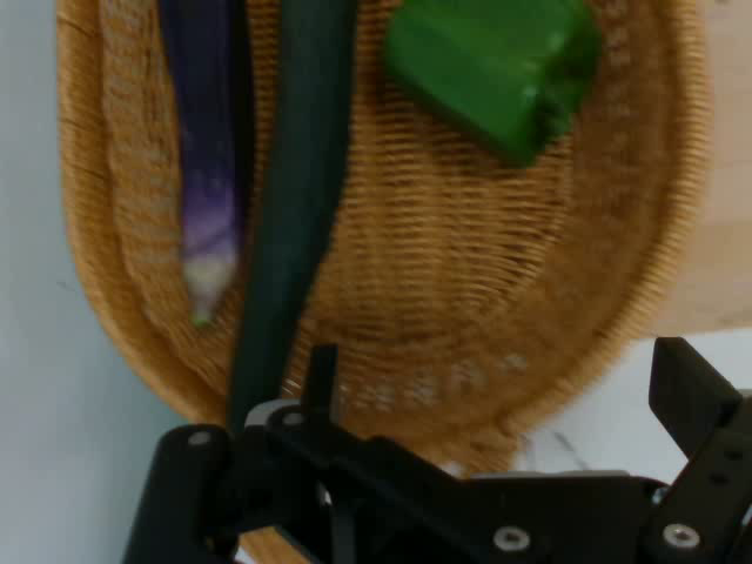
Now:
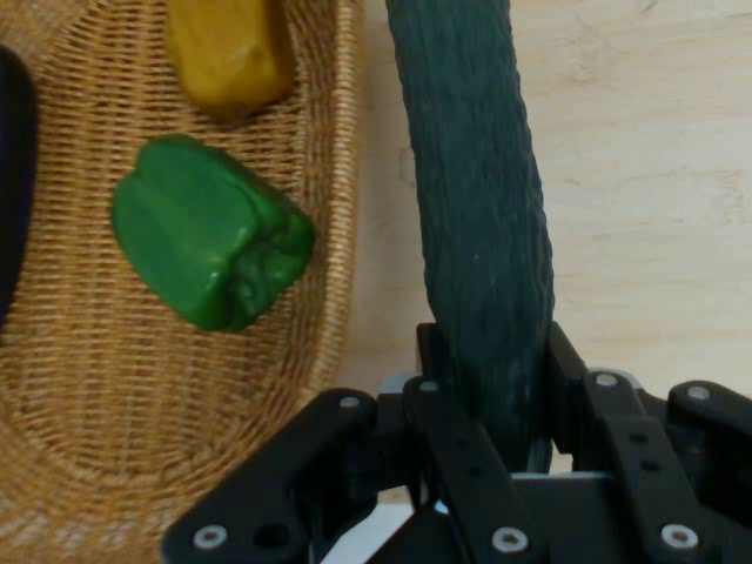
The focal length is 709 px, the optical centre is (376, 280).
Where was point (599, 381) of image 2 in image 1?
out of view
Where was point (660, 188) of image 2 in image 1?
out of view
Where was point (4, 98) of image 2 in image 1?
out of view
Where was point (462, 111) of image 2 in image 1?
out of view
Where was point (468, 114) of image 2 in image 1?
out of view
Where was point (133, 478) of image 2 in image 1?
[419, 342]
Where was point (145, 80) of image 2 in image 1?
out of view
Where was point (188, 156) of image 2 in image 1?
out of view
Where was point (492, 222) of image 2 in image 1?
out of view
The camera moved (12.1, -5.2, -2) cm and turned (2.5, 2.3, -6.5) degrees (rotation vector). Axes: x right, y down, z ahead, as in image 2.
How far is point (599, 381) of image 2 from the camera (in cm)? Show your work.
Same point in image 1: out of view, so can't triangulate
Depth ~ 15.0 cm
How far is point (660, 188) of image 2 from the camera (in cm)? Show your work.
Same point in image 1: out of view, so can't triangulate
Depth ~ 31.6 cm
